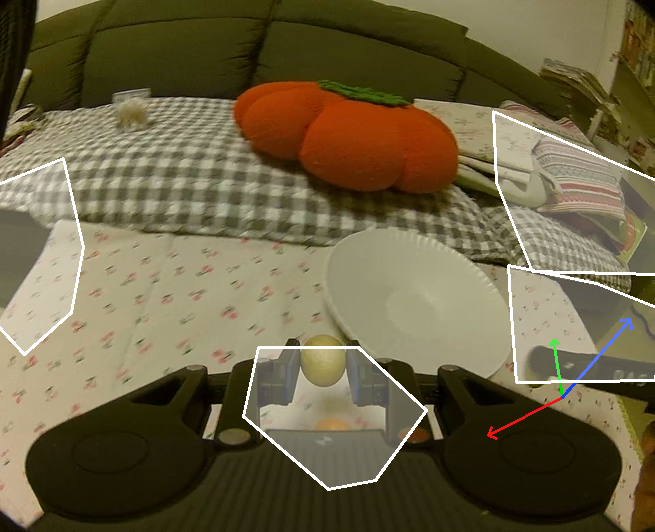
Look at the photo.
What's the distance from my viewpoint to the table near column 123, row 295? 264mm
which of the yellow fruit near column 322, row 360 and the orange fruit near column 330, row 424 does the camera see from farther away the orange fruit
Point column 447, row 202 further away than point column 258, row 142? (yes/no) yes
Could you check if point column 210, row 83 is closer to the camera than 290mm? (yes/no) no
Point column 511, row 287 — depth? 394mm
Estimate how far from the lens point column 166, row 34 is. 575mm
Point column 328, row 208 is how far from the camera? 379mm
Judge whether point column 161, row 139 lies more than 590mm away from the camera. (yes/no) no
